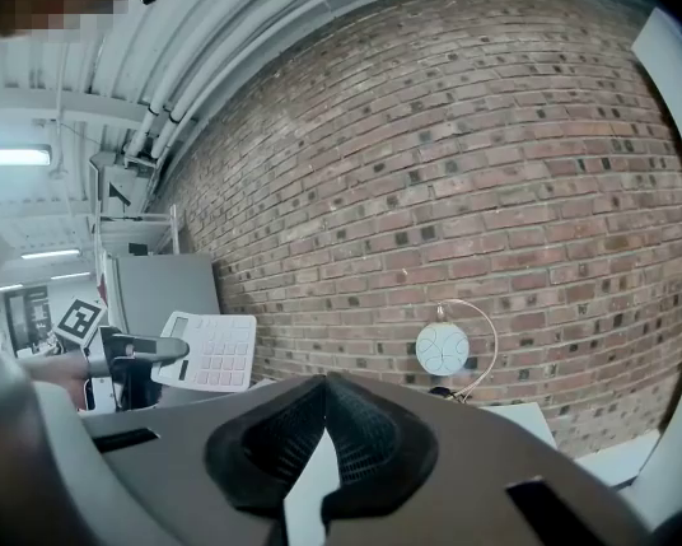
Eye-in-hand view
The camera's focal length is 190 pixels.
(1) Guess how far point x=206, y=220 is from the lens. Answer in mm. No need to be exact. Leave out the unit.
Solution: 1080
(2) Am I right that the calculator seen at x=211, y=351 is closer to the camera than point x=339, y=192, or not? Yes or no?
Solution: yes
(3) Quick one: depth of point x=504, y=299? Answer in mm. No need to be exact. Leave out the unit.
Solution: 455
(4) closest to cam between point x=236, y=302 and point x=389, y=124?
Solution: point x=389, y=124
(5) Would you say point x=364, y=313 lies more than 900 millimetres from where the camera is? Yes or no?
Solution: no
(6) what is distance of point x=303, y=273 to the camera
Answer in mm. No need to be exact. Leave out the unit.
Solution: 755
